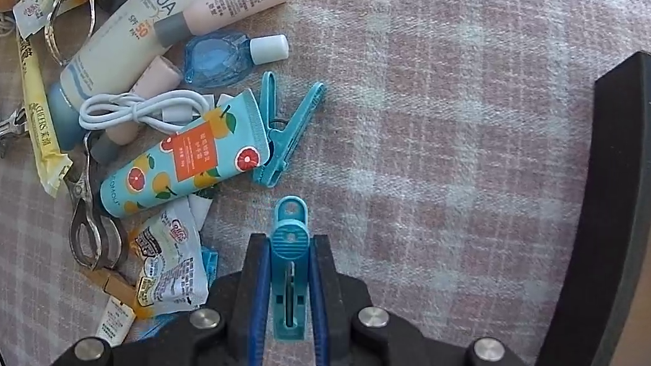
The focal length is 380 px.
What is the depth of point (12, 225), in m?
0.244
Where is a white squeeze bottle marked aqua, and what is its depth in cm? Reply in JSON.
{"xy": [110, 61], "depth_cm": 19.6}
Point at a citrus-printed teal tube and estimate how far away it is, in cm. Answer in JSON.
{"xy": [220, 144], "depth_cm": 17.3}
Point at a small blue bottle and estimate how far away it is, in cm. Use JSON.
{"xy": [220, 58], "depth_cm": 18.7}
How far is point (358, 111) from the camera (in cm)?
18.0
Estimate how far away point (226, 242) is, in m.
0.191
